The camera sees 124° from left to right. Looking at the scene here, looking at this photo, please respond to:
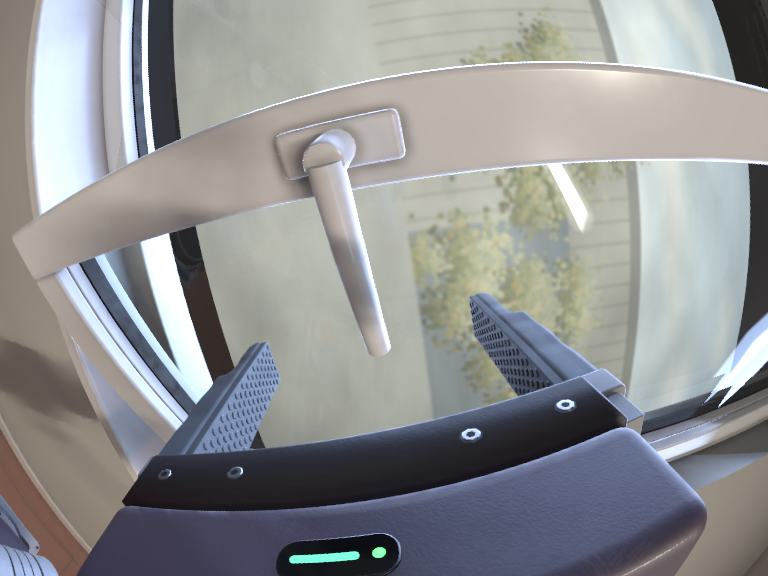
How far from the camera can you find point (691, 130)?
0.501 feet

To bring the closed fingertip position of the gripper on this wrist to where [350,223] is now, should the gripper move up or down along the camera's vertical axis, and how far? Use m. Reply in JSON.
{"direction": "up", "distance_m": 0.058}

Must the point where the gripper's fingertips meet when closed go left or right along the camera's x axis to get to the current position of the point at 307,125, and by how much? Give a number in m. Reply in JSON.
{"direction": "left", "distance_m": 0.036}

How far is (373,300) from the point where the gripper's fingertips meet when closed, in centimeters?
2.2

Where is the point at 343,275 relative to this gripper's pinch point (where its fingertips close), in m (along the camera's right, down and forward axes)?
(-0.014, -0.034, -0.006)

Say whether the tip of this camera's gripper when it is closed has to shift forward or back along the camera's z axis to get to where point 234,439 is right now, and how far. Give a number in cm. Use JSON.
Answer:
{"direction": "back", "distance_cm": 6.5}

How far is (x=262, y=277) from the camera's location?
7.437ft

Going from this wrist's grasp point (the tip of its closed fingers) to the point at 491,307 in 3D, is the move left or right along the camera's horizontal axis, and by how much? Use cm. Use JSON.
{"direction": "right", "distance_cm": 5.6}

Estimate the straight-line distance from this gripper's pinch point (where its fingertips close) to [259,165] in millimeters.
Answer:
123

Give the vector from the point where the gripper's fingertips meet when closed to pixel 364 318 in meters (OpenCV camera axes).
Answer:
(-0.004, -0.011, 0.011)

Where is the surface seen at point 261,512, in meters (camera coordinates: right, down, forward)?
(-0.022, 0.041, 0.052)

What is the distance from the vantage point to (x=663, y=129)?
157 mm

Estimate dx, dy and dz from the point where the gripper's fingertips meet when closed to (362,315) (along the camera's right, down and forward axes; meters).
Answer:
(-0.005, -0.012, 0.010)

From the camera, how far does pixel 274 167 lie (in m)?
0.196

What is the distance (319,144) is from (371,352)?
126 mm

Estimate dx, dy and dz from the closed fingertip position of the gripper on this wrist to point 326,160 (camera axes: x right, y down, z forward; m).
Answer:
(-0.019, -0.084, -0.035)

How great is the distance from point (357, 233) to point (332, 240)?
0.012 m

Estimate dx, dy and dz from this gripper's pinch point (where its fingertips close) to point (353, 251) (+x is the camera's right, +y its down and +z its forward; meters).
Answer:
(-0.008, -0.045, -0.015)

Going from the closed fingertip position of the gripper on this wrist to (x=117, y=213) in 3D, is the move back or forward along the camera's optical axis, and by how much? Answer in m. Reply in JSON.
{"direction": "forward", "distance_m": 0.033}

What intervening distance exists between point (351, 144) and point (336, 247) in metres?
0.052
